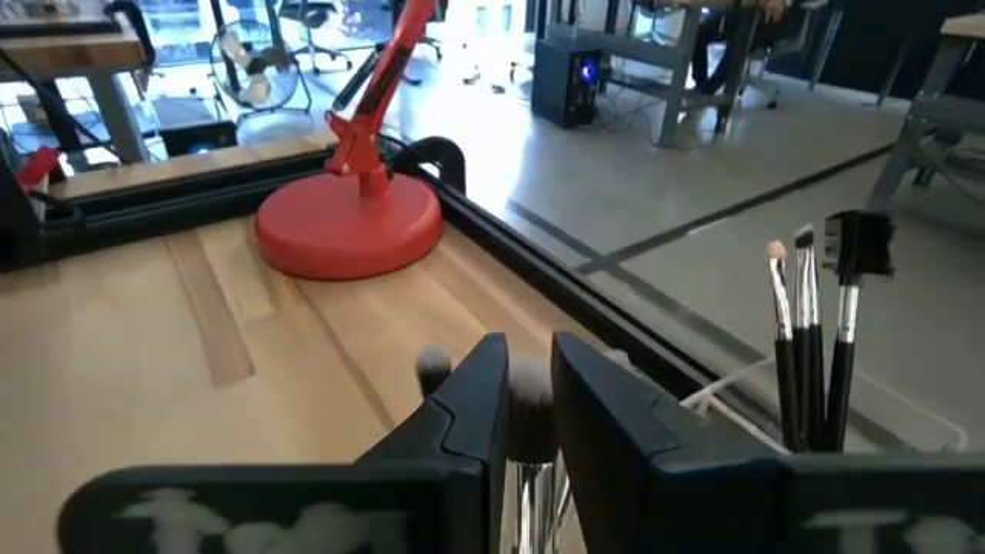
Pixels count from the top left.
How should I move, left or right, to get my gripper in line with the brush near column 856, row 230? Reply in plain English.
From what I can see, right.

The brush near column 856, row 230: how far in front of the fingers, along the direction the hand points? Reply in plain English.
About 7.9 cm along the axis.

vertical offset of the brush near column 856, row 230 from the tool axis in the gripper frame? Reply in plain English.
Move 0.7 cm up.

